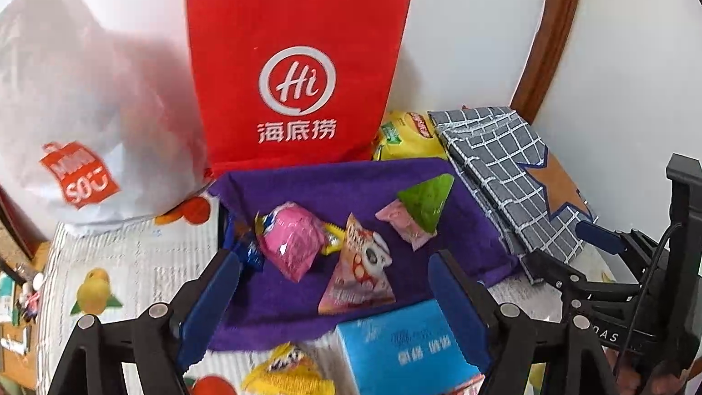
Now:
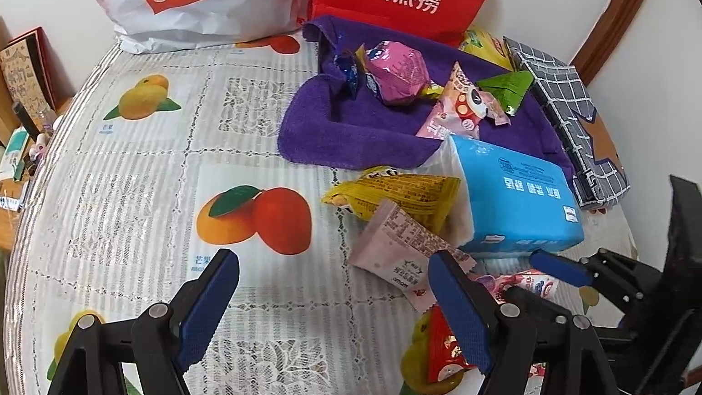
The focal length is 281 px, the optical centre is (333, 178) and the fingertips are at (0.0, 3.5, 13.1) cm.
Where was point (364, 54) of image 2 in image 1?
[260, 226]
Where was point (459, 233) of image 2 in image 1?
out of view
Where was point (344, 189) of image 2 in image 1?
[252, 379]
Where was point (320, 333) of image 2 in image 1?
out of view
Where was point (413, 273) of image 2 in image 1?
out of view
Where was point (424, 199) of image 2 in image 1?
[308, 394]
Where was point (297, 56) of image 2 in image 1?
[208, 226]
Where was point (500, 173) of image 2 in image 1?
[393, 352]
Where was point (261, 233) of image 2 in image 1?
out of view
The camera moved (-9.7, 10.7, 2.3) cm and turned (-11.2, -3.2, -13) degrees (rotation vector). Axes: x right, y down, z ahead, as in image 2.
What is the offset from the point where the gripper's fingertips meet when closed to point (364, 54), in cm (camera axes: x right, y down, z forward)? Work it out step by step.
Same point in image 1: (260, 226)
Lens distortion: too large to triangulate
Estimated depth ≈ 27.3 cm
Right of the camera ≈ 3.3 cm
Down from the camera ≈ -12.9 cm
From the fingertips = (right, down, depth) - fingertips = (3.3, -12.9, 27.3) - (0.0, 3.5, 13.1) = (3.3, -16.4, 14.2) cm
Between the fingers? no
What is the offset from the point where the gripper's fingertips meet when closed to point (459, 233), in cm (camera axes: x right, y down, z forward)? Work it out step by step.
Same point in image 1: out of view, so can't triangulate
Estimated depth ≈ 17.2 cm
Right of the camera ≈ 8.5 cm
Down from the camera ≈ 3.7 cm
From the fingertips = (right, down, depth) - fingertips = (8.5, 3.7, 17.2) - (0.0, 3.5, 13.1) = (8.5, 0.2, 4.1) cm
Between the fingers? no
